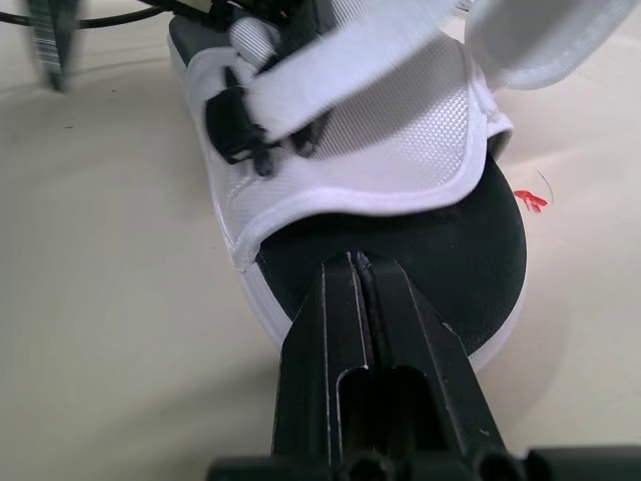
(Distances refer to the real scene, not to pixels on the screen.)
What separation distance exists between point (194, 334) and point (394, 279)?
58 millimetres

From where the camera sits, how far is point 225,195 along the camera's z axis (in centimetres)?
11.1

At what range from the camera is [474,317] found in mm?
99

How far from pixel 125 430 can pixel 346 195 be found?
7.6cm

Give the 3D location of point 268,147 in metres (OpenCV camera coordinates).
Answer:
(-0.013, -0.023, 0.096)

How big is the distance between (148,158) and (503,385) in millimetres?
150

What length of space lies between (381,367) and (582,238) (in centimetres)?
10.9

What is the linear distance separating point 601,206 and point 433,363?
0.125m

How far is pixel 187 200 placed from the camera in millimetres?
143

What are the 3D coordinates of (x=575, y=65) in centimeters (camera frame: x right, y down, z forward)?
(7.0, -4.9, 10.8)

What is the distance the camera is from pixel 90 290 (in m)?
0.116

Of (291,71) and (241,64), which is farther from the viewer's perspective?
(241,64)

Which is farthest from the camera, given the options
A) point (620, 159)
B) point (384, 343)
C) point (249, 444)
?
point (620, 159)

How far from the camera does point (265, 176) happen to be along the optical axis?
0.329 feet

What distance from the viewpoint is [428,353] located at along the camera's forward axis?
63 mm

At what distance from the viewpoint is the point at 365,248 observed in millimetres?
105

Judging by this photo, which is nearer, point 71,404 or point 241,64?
point 71,404

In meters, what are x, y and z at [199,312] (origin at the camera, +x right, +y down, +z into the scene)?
(-0.035, 0.020, 0.110)

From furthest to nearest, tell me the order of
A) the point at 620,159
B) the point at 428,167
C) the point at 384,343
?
the point at 620,159 > the point at 428,167 > the point at 384,343

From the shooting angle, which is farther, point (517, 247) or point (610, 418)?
point (517, 247)

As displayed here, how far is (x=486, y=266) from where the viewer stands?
108 millimetres

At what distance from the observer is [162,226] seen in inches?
5.28

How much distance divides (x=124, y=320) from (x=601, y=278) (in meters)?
0.143
